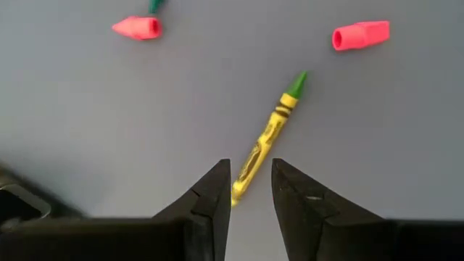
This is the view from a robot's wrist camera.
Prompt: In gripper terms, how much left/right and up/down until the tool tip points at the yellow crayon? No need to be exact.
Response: Correction is 19mm to the right and 27mm up.

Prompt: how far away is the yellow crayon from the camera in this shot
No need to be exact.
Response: Roughly 125mm.

